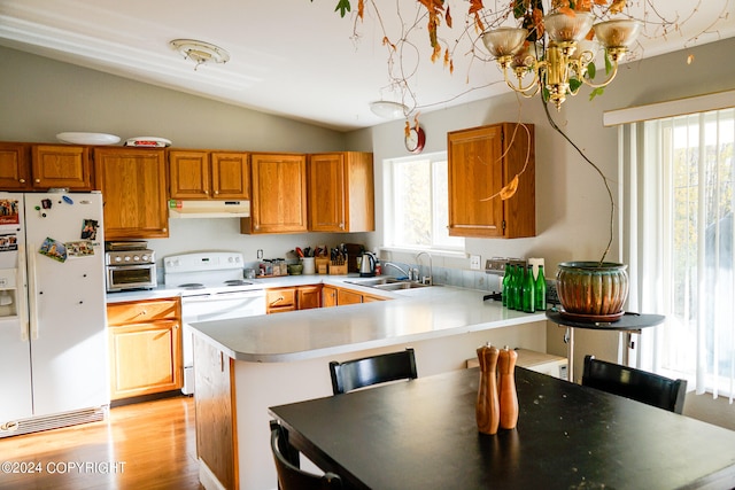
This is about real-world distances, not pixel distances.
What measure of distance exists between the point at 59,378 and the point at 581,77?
4.00 m

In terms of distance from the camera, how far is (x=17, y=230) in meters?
3.88

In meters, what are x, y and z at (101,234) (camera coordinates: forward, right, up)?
(4.17, -1.96, 0.08)

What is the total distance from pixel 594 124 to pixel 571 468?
2.51 metres

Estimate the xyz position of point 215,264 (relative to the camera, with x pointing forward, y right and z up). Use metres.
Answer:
(5.32, -1.43, -0.18)

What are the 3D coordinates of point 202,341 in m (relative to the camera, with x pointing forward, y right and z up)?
(3.00, -0.87, -0.51)

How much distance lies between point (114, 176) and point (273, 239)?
1.66 meters

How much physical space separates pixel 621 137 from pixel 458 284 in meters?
1.78

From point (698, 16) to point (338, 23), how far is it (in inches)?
68.5

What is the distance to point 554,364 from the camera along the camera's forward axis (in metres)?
3.28

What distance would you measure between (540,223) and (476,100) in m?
1.07

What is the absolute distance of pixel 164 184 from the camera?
480cm

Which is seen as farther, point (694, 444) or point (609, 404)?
point (609, 404)

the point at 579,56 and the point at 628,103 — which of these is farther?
the point at 628,103

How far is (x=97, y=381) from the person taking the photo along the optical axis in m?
4.17

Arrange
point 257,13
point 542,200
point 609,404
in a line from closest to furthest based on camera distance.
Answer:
point 609,404, point 257,13, point 542,200

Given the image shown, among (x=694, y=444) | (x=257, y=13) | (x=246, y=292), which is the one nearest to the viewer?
(x=694, y=444)

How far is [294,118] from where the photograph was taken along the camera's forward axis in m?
5.66

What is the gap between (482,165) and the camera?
3732 mm

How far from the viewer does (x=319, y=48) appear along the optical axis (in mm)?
3549

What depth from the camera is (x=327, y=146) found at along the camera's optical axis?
591cm

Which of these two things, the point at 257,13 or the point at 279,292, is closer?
the point at 257,13

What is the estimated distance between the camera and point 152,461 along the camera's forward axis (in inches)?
135
